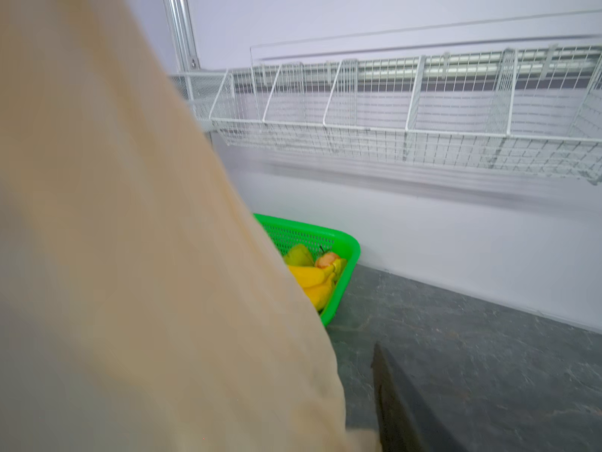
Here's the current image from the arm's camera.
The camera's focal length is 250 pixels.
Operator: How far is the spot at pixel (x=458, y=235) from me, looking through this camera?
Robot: ~49.0 cm.
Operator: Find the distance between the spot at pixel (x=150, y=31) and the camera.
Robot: ~55.2 cm.
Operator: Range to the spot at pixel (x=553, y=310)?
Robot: ~45.4 cm.
